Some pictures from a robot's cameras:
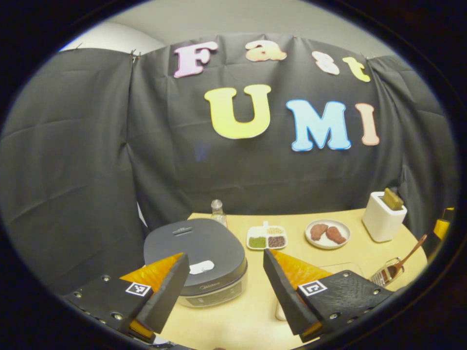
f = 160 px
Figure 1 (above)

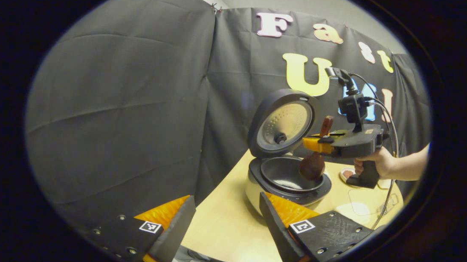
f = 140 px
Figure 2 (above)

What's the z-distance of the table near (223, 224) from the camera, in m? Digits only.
0.332
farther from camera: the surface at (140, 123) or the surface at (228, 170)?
surface at (228, 170)
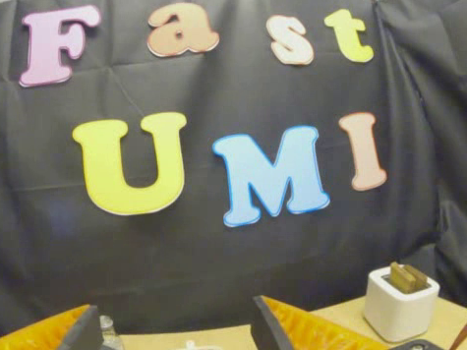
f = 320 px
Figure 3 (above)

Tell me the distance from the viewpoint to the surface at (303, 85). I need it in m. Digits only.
1.063
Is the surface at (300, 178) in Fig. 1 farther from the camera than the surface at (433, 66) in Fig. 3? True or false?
false
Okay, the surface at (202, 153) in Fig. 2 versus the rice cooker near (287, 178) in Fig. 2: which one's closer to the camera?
rice cooker near (287, 178) in Fig. 2
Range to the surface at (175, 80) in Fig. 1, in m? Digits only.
0.739
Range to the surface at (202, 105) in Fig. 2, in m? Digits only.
0.910
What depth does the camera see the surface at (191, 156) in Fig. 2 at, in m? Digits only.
0.893
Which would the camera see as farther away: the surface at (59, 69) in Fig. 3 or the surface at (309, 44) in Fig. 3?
surface at (309, 44) in Fig. 3
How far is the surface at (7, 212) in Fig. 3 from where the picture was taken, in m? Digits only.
0.797
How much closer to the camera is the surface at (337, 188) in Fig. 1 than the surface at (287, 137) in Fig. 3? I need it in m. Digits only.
0.267
